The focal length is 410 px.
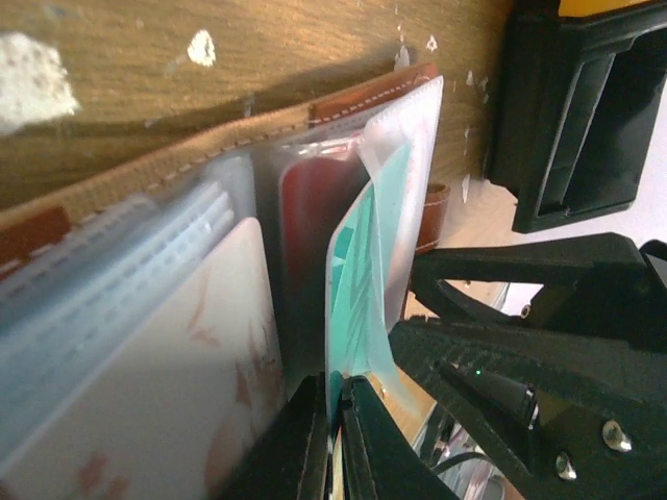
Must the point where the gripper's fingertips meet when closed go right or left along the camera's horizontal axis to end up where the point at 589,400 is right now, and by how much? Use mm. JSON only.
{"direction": "right", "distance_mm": 62}

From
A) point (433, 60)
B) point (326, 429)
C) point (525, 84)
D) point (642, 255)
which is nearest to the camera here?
point (326, 429)

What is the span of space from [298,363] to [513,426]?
82 millimetres

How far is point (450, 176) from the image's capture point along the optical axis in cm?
17.9

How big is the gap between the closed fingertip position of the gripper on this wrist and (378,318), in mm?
25

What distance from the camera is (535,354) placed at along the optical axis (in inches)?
4.13

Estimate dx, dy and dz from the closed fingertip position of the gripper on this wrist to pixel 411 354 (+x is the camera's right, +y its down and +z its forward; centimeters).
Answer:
(2.3, -0.5, 2.5)

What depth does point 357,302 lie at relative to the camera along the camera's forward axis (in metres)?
0.095

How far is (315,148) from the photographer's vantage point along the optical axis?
2.71 inches

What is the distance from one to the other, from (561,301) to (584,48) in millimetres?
95

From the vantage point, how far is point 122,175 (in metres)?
0.050

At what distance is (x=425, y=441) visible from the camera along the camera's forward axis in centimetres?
36.6

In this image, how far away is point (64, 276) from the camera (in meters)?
0.041

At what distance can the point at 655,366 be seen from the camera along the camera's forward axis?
100 mm

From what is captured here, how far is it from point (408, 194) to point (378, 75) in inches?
1.19

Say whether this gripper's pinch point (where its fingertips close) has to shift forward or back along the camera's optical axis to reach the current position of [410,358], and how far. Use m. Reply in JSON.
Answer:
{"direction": "forward", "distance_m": 0.026}

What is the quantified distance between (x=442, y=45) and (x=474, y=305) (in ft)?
0.311

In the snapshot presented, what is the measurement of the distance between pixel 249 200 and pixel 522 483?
4.81 inches

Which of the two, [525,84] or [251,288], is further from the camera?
[525,84]

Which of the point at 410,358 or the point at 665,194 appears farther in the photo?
the point at 665,194

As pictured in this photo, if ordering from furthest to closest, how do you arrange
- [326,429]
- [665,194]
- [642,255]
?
[665,194] → [642,255] → [326,429]

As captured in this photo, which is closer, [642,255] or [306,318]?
[306,318]

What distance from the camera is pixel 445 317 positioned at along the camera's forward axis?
0.160 meters

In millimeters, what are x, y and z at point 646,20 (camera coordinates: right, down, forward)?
(112, -83, 145)

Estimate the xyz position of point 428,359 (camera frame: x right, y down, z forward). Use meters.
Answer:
(0.028, 0.031, 0.118)

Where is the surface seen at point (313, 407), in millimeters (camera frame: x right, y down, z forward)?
(-4, 29, 76)

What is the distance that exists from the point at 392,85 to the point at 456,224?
0.141 metres
